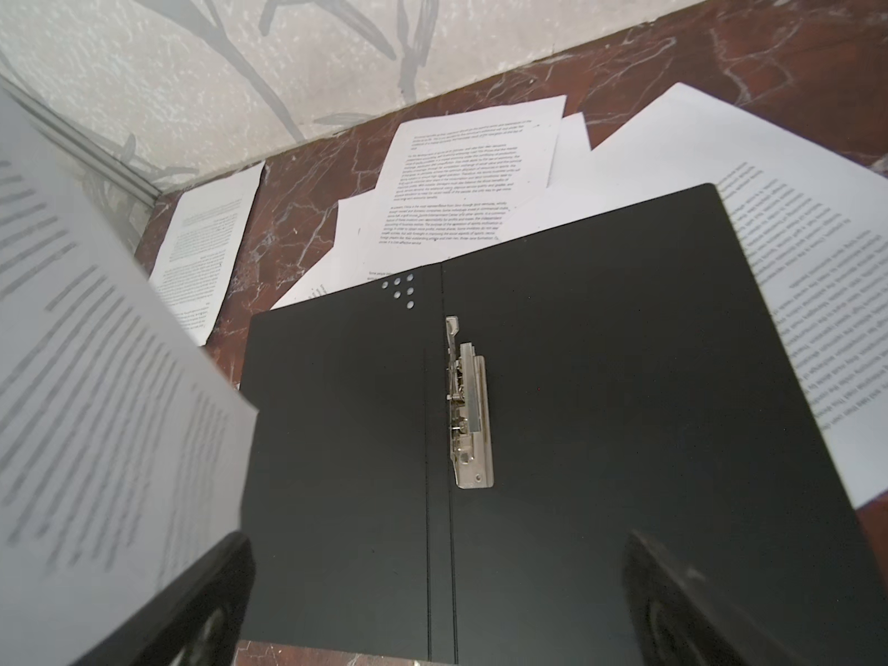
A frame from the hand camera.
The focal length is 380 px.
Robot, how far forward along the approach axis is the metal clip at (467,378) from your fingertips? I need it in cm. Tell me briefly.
The metal clip at (467,378) is 21.1 cm ahead.
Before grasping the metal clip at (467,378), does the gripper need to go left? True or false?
false
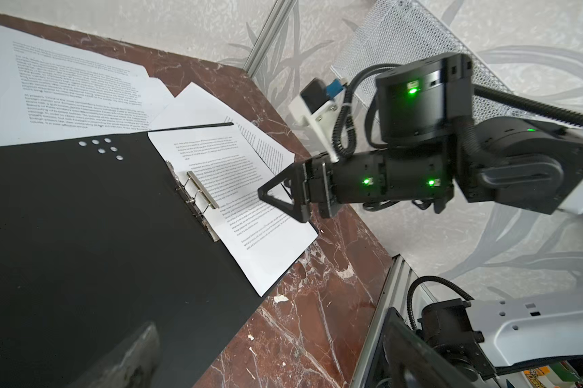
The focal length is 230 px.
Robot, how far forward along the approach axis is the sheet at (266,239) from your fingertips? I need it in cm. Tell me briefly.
The sheet at (266,239) is 26.6 cm ahead.
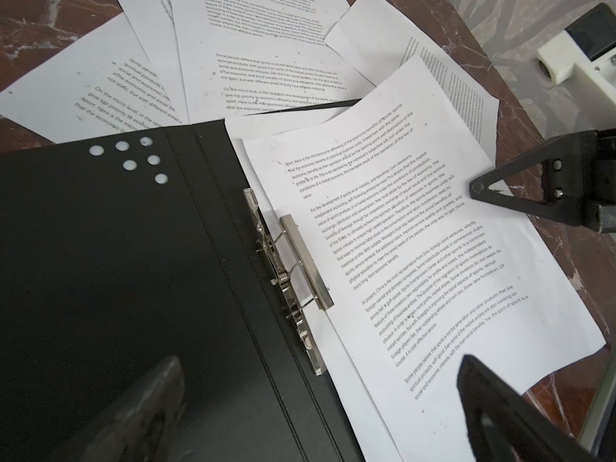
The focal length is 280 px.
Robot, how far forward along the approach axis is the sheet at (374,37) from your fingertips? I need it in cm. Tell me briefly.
The sheet at (374,37) is 40.6 cm ahead.
